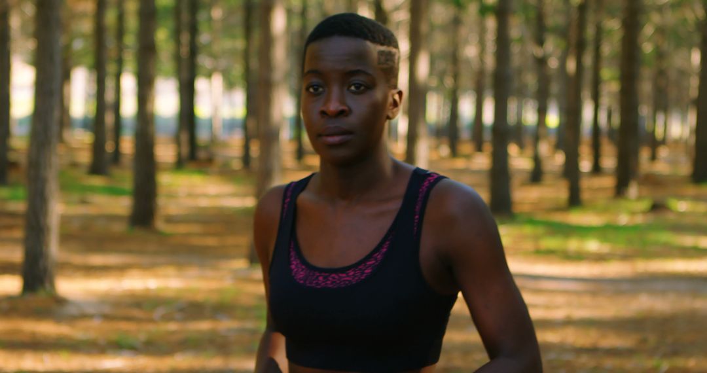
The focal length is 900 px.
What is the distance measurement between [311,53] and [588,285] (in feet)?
35.5

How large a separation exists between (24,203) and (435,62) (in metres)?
37.1

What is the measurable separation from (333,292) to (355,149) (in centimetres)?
39

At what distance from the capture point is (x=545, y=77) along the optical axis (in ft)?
86.9

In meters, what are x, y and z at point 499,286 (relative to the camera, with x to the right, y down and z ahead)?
(0.36, 0.25, 2.23)

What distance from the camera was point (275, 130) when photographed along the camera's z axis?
42.9 feet

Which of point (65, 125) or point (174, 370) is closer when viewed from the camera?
point (174, 370)

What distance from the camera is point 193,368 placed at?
313 inches

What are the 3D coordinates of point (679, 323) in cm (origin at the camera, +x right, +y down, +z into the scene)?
(358, 151, 993)

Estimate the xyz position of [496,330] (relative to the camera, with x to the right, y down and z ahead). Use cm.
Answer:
(35, 36, 224)

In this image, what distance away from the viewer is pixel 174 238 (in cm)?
1778

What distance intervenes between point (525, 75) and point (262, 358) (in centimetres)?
4361

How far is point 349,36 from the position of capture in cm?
242

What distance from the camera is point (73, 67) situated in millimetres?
41531

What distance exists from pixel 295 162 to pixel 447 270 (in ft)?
110

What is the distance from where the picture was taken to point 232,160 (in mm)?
37656

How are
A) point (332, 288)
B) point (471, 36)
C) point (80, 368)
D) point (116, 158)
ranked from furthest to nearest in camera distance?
1. point (471, 36)
2. point (116, 158)
3. point (80, 368)
4. point (332, 288)

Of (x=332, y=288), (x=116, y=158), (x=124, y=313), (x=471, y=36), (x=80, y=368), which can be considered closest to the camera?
(x=332, y=288)

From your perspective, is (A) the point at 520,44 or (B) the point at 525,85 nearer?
(A) the point at 520,44

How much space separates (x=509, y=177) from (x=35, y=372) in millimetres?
14074

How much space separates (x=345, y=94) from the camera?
7.89ft

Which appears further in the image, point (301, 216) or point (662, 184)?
point (662, 184)

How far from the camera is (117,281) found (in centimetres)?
1252
